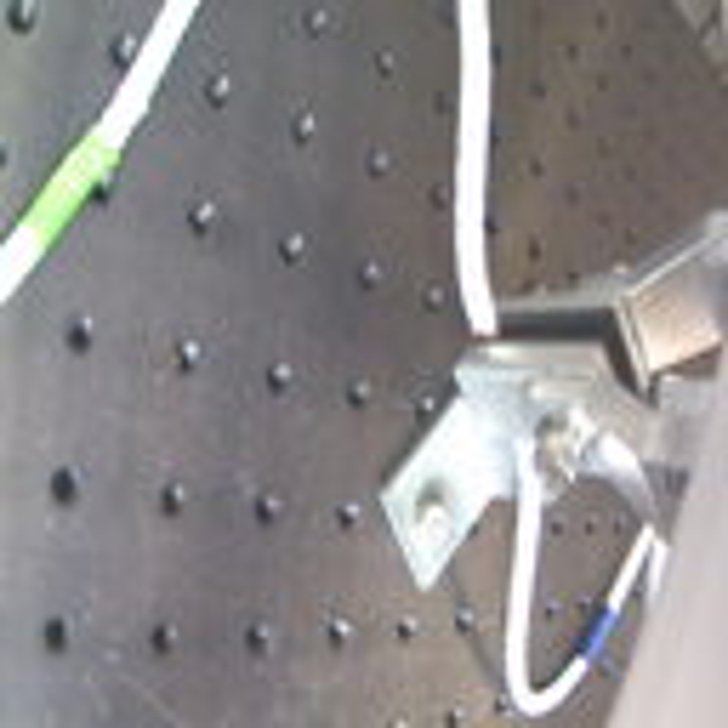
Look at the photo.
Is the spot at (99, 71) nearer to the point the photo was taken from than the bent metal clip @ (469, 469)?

yes

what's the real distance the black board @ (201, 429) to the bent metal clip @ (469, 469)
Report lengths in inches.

3.2 in

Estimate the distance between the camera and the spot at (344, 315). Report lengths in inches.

5.9 in

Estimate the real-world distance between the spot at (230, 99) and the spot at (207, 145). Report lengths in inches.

0.4 in

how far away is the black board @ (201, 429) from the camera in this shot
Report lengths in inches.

5.0 in

